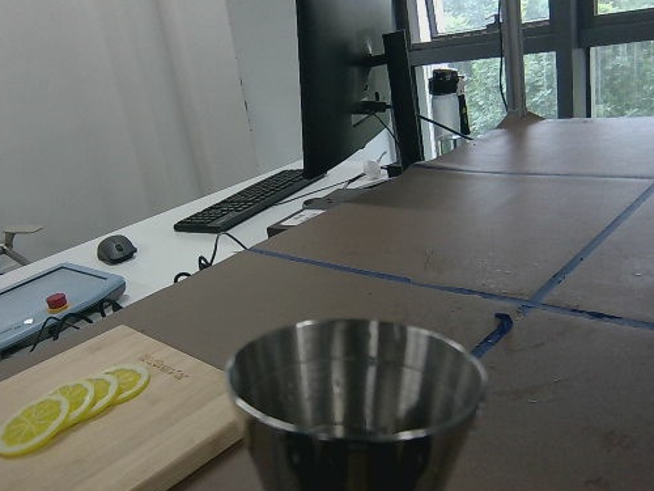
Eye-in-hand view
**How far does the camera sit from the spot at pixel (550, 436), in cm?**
Approx. 39.1 cm

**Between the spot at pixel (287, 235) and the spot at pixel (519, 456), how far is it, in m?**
Approx. 0.529 m

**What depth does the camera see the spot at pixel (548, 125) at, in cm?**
Approx. 126.1 cm

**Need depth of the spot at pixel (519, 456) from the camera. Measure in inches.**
Approx. 14.9 in

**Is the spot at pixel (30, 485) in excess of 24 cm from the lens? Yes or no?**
Yes

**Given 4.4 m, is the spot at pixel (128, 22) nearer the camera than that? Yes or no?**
Yes

